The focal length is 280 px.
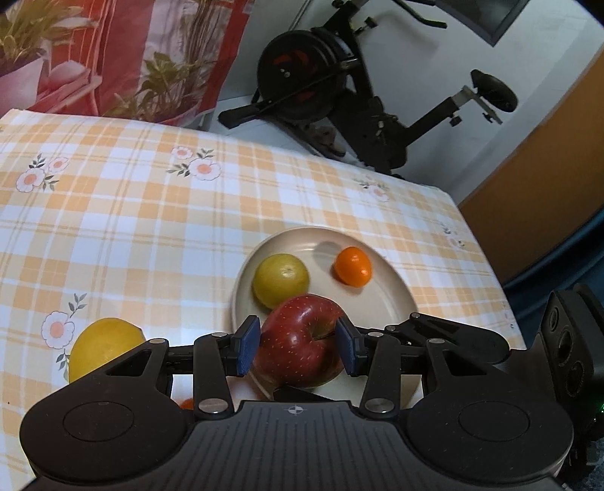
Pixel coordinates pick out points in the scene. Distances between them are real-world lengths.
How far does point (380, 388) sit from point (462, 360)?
0.110ft

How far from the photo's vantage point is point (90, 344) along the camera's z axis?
0.124 m

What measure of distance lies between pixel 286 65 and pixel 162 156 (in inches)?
43.76

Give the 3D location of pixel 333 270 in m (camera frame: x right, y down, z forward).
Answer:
(0.039, 0.015, 0.292)

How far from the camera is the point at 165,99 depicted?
63.0cm

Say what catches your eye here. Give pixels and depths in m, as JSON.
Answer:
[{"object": "red apple", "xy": [302, 340], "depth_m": 0.142}, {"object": "yellow lemon-like fruit", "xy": [103, 349], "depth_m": 0.125}, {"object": "checked tablecloth", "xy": [150, 211], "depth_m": 0.246}, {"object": "exercise bike", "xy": [339, 87], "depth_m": 1.048}, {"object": "yellow-green round fruit", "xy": [280, 279], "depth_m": 0.217}, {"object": "cream plate", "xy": [389, 291], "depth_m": 0.298}]

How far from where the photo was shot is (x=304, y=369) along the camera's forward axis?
137mm

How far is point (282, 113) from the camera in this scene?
127.2cm

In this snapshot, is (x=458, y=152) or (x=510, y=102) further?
(x=458, y=152)

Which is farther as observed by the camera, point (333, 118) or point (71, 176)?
point (333, 118)

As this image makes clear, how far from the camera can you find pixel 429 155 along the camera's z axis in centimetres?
124.0

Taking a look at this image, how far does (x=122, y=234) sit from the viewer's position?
0.722ft

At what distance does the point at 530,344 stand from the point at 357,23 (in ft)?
4.320

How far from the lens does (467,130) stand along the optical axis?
1.057m

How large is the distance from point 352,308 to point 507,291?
85.3 cm

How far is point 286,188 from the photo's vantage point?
0.345m

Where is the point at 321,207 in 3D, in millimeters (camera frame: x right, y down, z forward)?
(32, -59, 350)

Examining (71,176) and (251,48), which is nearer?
(71,176)
